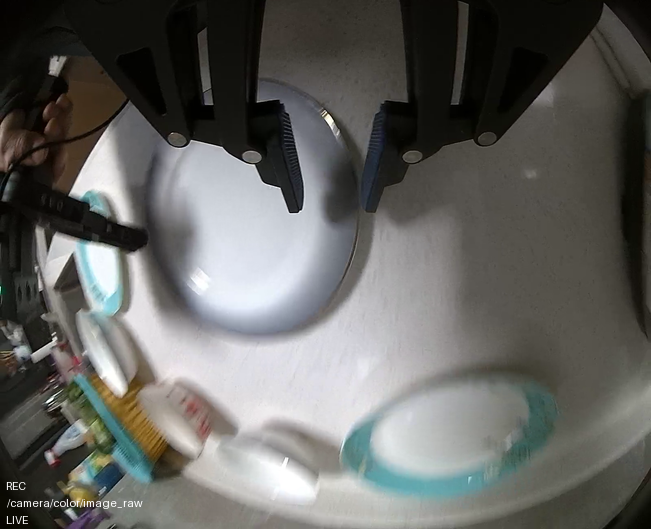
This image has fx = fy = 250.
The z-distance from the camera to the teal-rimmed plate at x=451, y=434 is 18 cm.
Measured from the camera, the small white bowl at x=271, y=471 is 22 cm away.
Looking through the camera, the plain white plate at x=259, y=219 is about 15 cm away.
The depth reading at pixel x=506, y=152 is 11 cm.
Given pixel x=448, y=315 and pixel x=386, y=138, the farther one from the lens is pixel x=448, y=315.
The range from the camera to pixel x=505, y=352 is 14 cm.
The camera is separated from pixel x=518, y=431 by 16 cm.
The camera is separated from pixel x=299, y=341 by 19 cm.
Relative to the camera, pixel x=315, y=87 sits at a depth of 13 cm.
